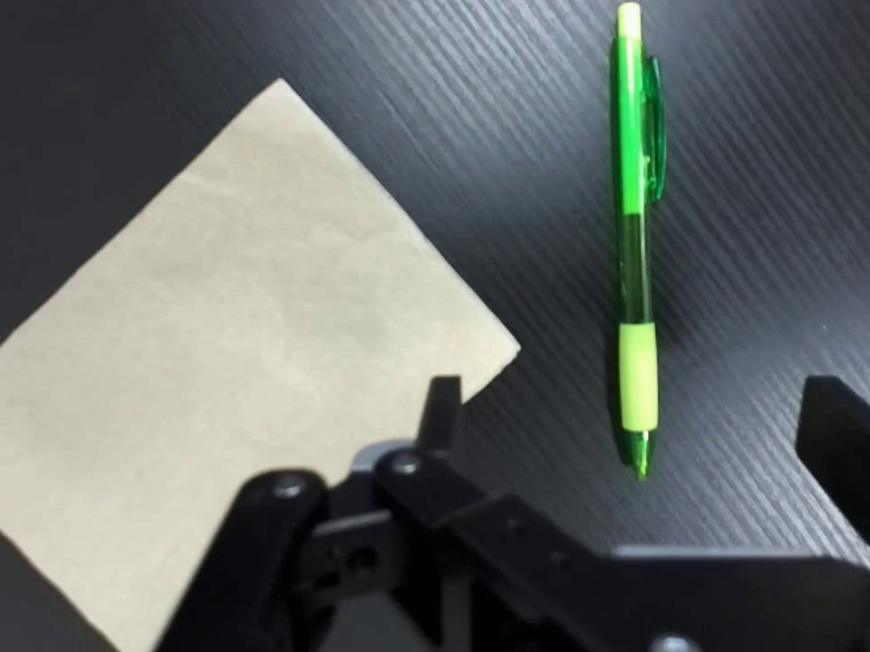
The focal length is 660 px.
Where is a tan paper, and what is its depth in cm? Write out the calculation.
Pixel: (218, 299)
Endpoints: (35, 567), (402, 210)
Size in the image = √((402 - 35)² + (567 - 210)²) = 512 px
True size ≈ 16.7 cm
Distance = focal length × true size / size in the image = 660 × 16.7 / 512 = 21.5 cm
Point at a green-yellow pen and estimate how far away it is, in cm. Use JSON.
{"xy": [638, 379], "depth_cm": 19.2}
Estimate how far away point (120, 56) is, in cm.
18.9
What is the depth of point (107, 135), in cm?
19.3
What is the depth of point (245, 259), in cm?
19.8
